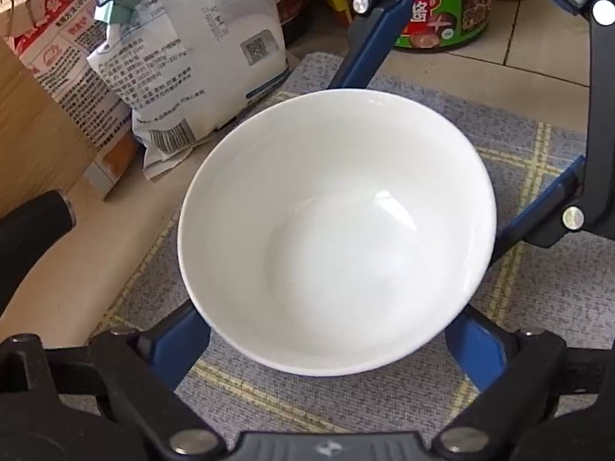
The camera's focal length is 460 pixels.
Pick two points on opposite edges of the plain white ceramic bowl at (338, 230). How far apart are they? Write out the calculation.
Physical size ≈ 10.4 cm
Opposite edges: (187, 291), (487, 173)
Size in the image = √((487 − 187)² + (291 − 173)²) = 322 px
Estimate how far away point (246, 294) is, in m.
0.16
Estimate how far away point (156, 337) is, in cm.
11.0
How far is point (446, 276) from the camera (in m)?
0.15
